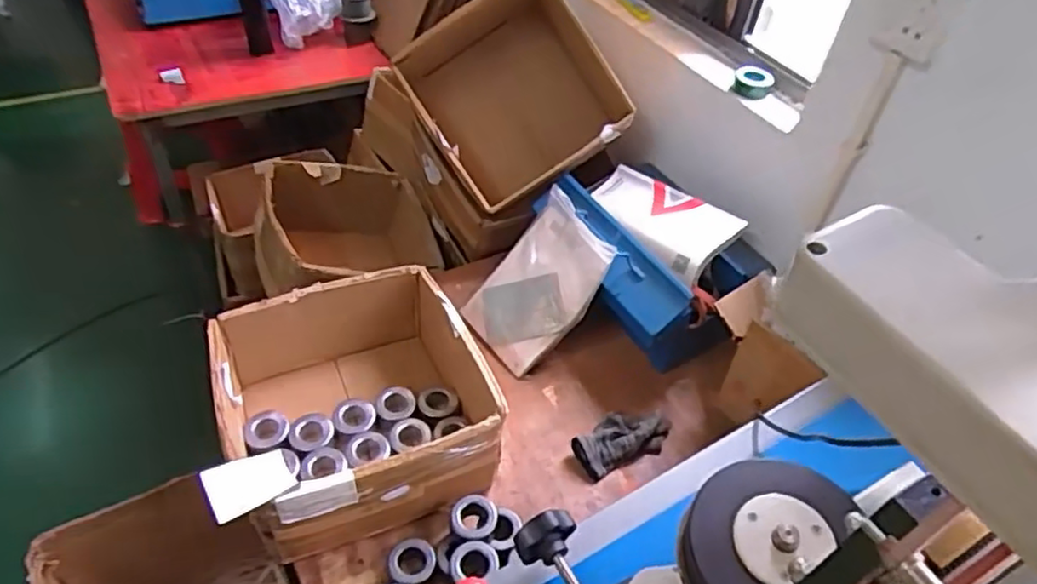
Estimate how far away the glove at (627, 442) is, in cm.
104.8
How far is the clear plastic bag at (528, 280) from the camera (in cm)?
116.1
